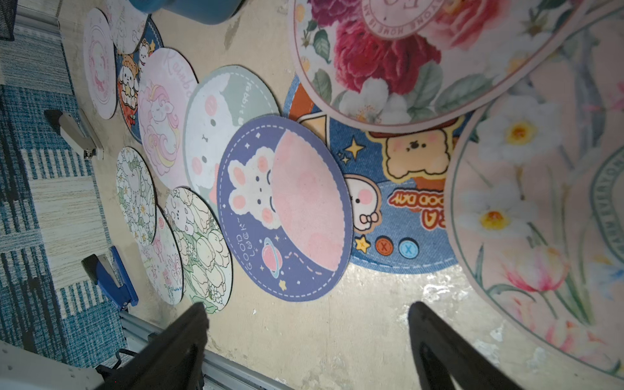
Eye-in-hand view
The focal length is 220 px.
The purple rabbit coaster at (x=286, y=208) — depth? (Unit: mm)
The range from the camera to the purple rabbit coaster at (x=286, y=208) is 219 mm.
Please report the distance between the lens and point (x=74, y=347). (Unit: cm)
Point (x=74, y=347) lies at roughly 55.3 cm from the camera.
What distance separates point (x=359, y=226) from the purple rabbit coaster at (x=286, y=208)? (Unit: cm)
The segment joining point (x=359, y=226) and the purple rabbit coaster at (x=286, y=208) has a length of 7.6 cm.
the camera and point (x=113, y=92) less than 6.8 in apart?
Nope.
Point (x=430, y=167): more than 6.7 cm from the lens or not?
Yep.
